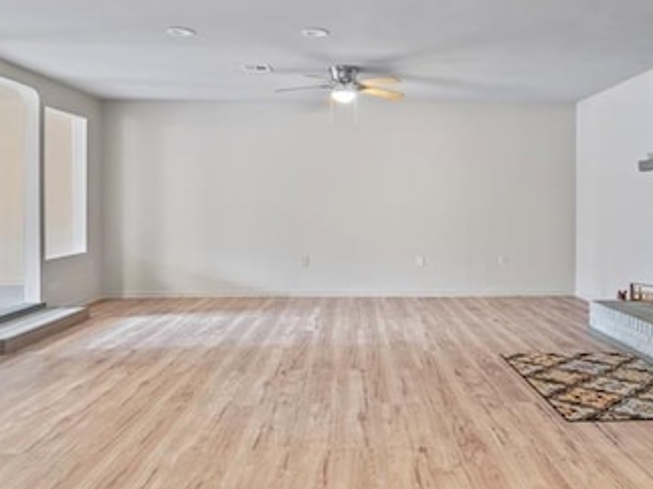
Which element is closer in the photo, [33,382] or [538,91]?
[33,382]

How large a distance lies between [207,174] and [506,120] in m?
4.14

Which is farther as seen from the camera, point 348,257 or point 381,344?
point 348,257

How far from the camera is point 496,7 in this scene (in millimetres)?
3851

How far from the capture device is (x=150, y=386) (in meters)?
4.16

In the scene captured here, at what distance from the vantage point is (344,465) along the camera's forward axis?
2.83m

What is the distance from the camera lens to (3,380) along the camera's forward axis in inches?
172

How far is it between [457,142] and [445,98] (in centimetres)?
69

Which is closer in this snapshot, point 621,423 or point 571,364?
point 621,423

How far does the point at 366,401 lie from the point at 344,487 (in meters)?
1.13

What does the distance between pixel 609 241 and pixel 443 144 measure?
2456mm

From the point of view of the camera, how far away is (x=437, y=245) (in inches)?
308

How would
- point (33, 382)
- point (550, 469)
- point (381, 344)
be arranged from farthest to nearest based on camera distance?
point (381, 344) > point (33, 382) > point (550, 469)

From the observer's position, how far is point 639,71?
5723 millimetres

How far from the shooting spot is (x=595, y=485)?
2536mm

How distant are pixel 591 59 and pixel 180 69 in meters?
4.05

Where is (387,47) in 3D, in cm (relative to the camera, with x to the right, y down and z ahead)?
(55, -174, 497)

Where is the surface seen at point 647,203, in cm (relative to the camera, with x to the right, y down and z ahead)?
(336, -44, 576)

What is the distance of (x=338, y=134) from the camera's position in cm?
778

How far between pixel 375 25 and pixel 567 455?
3.22 metres

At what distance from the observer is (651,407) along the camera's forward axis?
3.46 meters

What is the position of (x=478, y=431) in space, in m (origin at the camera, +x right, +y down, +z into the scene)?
(0.84, 1.02, 3.18)

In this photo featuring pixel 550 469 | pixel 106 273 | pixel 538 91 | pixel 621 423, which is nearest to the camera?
pixel 550 469
